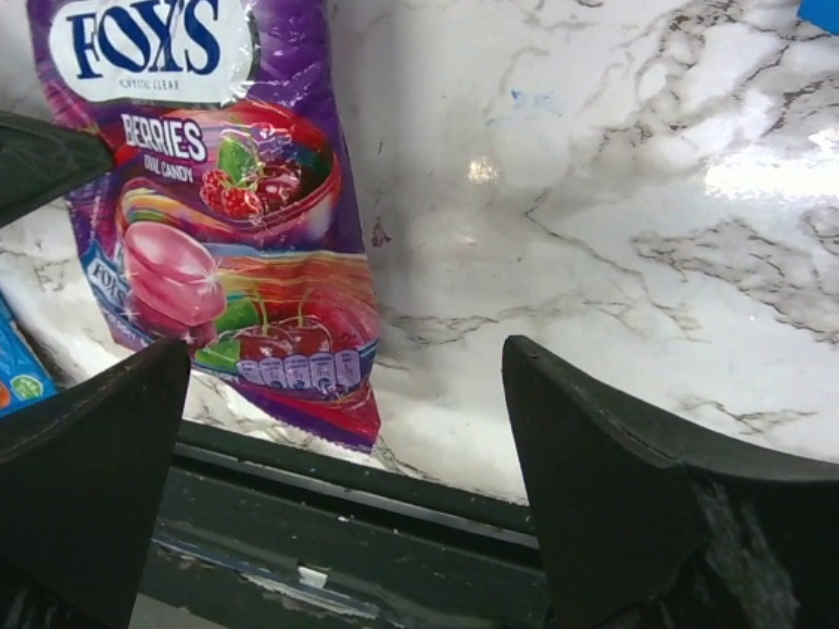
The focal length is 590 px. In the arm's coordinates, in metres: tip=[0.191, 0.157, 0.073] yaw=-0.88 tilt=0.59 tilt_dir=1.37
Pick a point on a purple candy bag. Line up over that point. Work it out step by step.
Purple candy bag: pixel (207, 152)
Going straight down, the gripper lands at: (416, 262)
Offset right in the picture: about -0.055 m
Offset up in the picture: about 0.040 m
Picture right, in the arm's axes = (cos(yaw), sin(yaw)) = (cos(-0.88), sin(-0.88)) = (0.637, -0.771)
Picture up, in the arm's axes = (-sin(yaw), cos(yaw)) = (0.771, 0.637)
Move = offset right * picture right + offset up * picture up = -0.055 * (0.637, -0.771) + 0.040 * (0.771, 0.637) = (-0.004, 0.068) m
New position = tip + move = (0.191, 0.157) + (-0.004, 0.068) = (0.187, 0.225) m
Length of the move = sqrt((-0.004)^2 + 0.068^2) = 0.068 m
Lined up already (within 0.02 m)? 0.068 >= 0.02, so no
